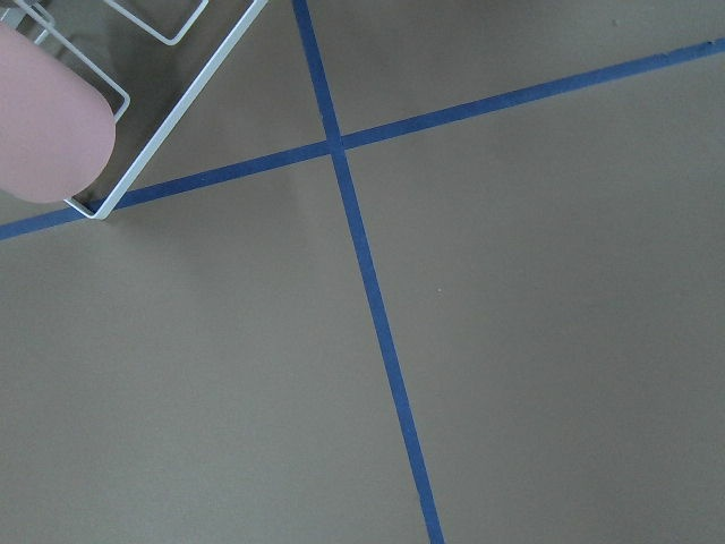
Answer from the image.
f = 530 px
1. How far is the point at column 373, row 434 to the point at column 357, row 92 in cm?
23.8 cm.
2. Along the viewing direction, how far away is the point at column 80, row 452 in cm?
37.3 cm.
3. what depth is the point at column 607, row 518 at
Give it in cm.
37.3 cm.
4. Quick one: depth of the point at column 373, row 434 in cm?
37.1 cm.
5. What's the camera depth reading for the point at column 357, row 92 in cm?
36.1 cm.
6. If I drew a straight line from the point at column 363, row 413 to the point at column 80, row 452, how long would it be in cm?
20.2 cm.
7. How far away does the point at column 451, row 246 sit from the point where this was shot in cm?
36.5 cm.
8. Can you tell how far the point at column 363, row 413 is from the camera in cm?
37.1 cm.
